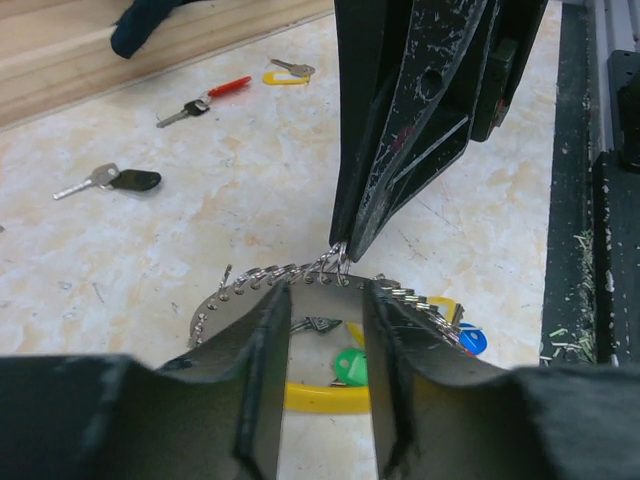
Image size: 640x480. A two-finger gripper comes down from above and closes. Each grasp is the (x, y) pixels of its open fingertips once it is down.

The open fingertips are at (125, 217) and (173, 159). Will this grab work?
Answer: Yes

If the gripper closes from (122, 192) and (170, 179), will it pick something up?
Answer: No

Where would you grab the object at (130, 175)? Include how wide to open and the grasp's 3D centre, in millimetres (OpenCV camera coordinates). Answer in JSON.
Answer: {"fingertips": [[125, 203], [155, 167]], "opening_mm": 43, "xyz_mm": [-151, -46, 319]}

